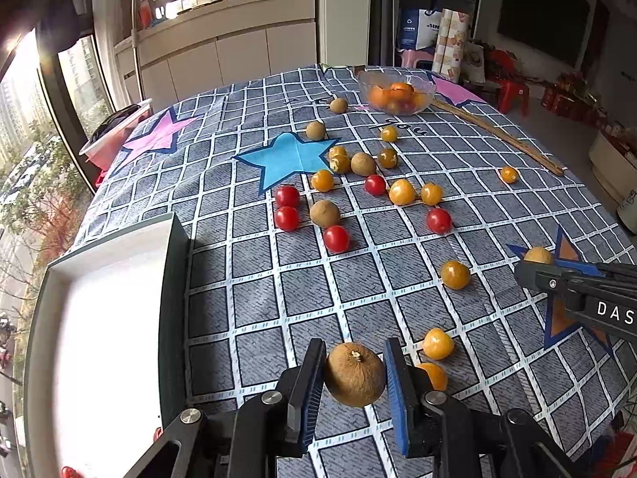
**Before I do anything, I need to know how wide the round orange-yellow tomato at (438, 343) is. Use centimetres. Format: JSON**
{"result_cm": 1.9}

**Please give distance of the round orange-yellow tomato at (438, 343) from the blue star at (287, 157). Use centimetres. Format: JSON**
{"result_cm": 26.0}

